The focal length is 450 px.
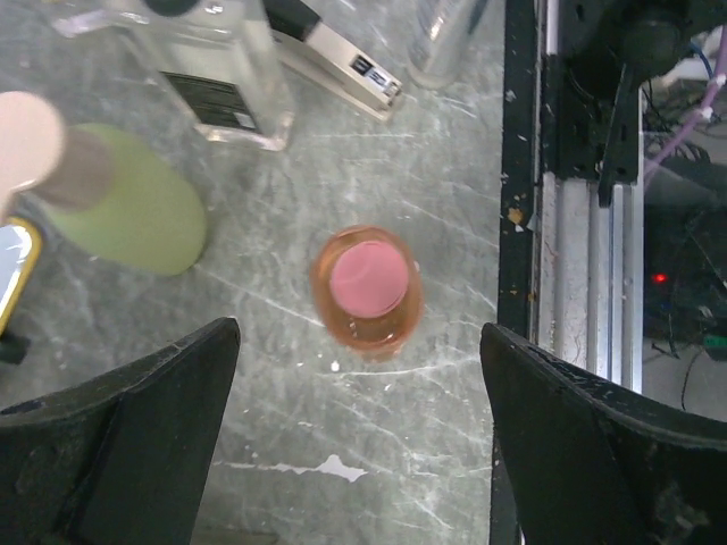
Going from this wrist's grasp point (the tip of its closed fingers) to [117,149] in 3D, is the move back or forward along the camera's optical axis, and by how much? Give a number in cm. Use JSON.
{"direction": "forward", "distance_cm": 10.3}

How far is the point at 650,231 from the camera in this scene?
0.395 m

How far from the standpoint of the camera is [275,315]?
374 millimetres

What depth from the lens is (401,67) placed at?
1.315 feet

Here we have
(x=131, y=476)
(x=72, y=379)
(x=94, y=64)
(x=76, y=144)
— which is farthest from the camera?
(x=94, y=64)

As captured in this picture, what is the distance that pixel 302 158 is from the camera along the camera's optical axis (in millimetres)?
390

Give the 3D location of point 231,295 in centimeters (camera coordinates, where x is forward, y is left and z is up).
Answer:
(37.6, 11.1, -1.7)

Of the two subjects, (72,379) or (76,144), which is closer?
(76,144)

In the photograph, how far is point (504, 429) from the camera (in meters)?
0.124

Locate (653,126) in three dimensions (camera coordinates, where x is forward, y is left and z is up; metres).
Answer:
(0.416, -0.276, 0.141)

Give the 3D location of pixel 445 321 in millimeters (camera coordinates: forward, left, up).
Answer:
(375, -70, -39)

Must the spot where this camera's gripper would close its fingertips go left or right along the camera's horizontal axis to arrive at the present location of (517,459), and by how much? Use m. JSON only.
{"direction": "right", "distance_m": 0.039}

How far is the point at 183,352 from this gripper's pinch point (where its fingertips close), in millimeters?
60

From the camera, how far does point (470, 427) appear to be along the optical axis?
1.201 feet

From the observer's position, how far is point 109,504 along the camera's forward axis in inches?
3.02

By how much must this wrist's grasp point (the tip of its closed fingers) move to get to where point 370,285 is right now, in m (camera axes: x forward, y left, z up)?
(0.025, -0.002, 0.015)

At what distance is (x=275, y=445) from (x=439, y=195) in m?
0.251

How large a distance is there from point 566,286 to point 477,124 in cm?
16.2

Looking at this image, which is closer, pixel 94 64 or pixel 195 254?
pixel 195 254

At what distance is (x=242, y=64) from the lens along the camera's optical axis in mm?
253

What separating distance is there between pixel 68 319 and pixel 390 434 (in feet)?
0.939

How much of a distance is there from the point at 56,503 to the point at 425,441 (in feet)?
1.088

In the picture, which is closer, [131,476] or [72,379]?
[131,476]

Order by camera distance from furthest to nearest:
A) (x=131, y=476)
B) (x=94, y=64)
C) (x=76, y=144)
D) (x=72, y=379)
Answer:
(x=94, y=64), (x=72, y=379), (x=76, y=144), (x=131, y=476)

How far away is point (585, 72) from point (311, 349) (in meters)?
0.325

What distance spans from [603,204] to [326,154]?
239 millimetres

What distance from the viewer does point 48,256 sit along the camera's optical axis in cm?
37.8
